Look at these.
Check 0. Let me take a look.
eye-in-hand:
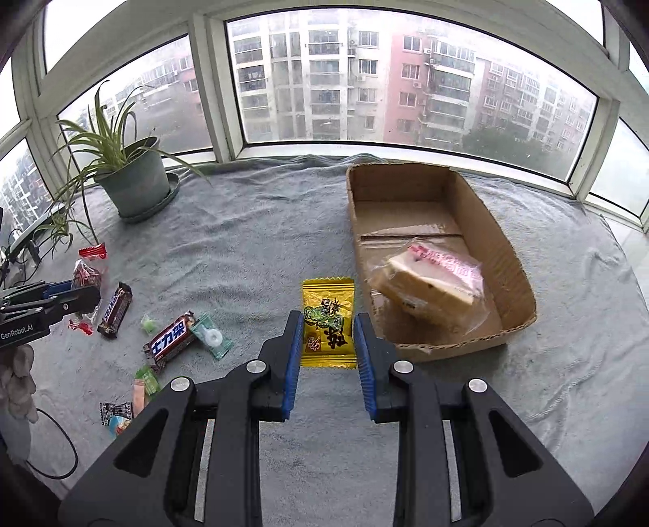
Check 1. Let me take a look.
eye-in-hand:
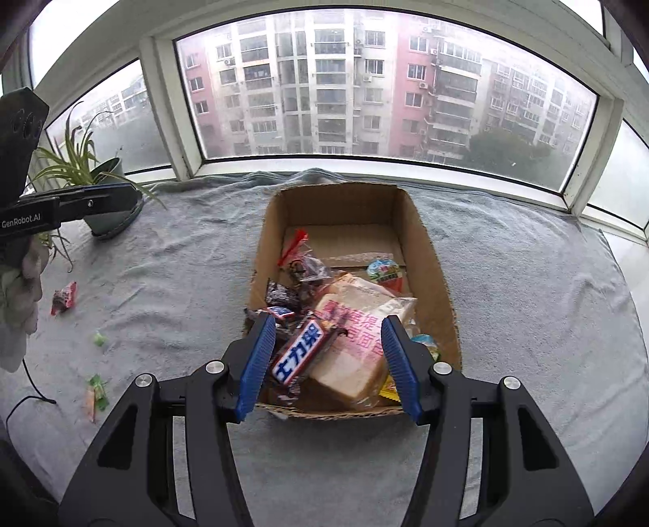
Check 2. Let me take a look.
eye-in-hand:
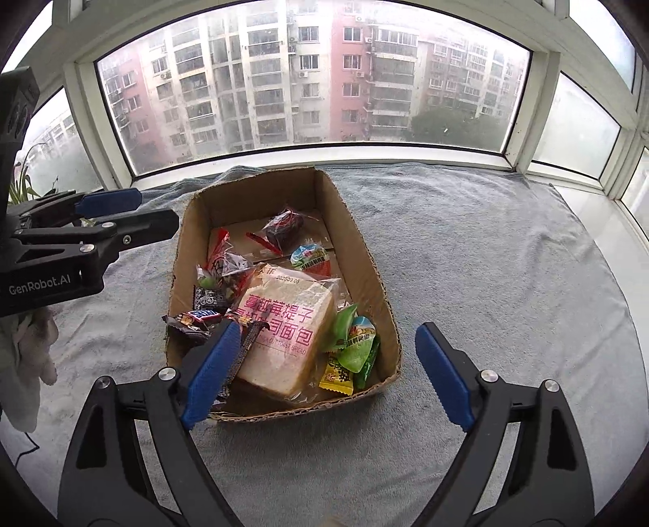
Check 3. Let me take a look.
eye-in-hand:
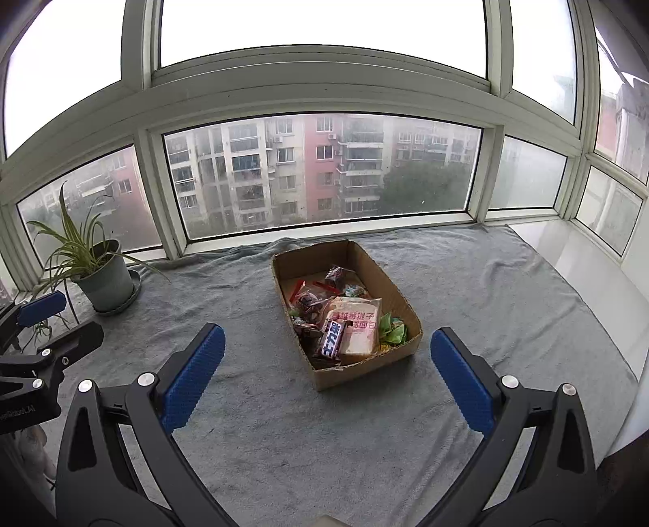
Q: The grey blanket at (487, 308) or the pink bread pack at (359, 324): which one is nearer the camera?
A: Pretty sure it's the pink bread pack.
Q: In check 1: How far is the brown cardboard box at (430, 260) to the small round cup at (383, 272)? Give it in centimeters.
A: About 5.4 centimetres, straight-line.
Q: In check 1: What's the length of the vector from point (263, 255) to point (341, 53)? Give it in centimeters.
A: Straight line: 32.7 centimetres.
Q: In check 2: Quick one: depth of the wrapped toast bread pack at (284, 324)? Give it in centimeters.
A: About 18.0 centimetres.
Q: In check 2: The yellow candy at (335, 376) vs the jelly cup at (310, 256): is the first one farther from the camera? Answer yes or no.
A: No.
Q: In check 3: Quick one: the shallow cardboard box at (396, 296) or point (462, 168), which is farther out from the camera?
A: Farther: point (462, 168)
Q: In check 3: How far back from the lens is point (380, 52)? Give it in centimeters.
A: Close to 39.5 centimetres.
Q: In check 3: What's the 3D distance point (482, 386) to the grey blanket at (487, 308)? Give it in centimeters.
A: Estimated: 44.2 centimetres.
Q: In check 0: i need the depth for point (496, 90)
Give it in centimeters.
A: Looks like 31.6 centimetres.
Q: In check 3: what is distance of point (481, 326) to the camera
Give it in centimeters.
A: I'd estimate 37.9 centimetres.
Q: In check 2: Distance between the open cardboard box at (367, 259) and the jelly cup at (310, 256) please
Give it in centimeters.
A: Around 7.0 centimetres, point to point.
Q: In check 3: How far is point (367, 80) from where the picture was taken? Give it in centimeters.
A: 38.6 centimetres.
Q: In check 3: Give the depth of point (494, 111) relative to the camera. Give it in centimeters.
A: It's roughly 45.9 centimetres from the lens.
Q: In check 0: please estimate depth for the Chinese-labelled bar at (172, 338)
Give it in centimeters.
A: Its depth is about 21.2 centimetres.
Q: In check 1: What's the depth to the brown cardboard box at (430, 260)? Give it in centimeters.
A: Its depth is about 23.4 centimetres.
